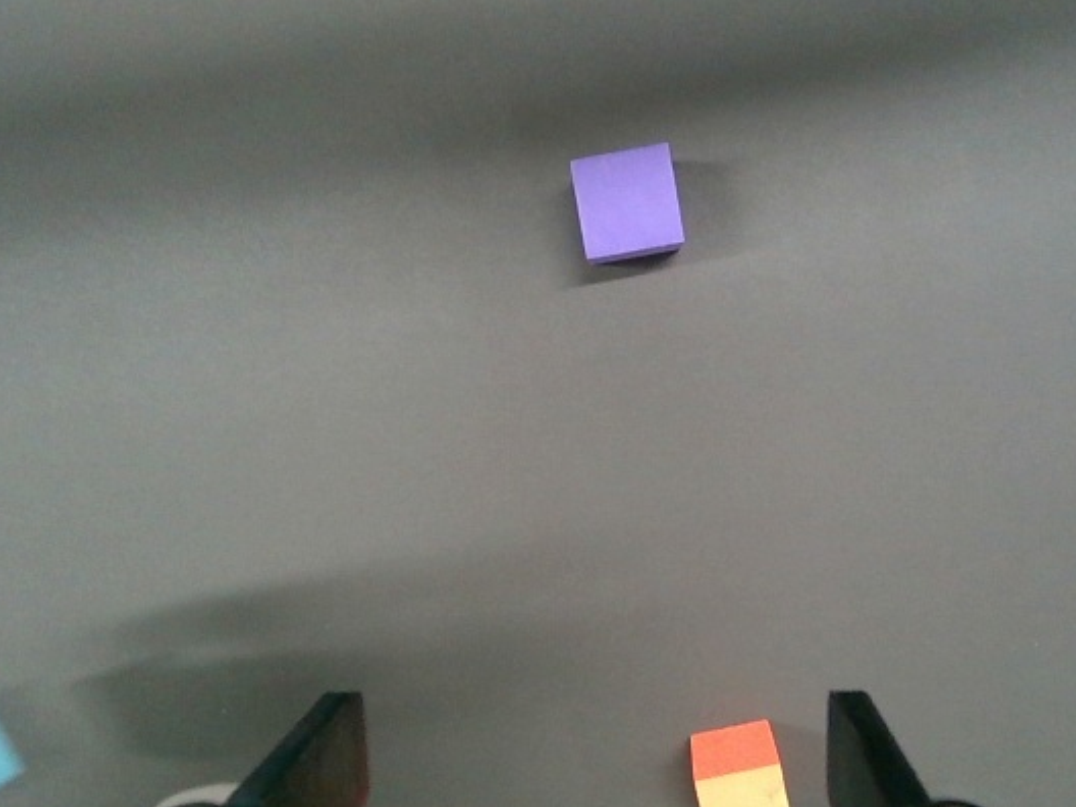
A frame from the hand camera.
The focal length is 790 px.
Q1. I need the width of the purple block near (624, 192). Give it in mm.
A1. 59 millimeters

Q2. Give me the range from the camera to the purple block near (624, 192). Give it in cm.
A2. 47.4 centimeters

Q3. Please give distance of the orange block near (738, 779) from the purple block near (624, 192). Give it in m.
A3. 0.394 meters

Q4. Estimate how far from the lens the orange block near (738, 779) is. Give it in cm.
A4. 53.8 centimeters

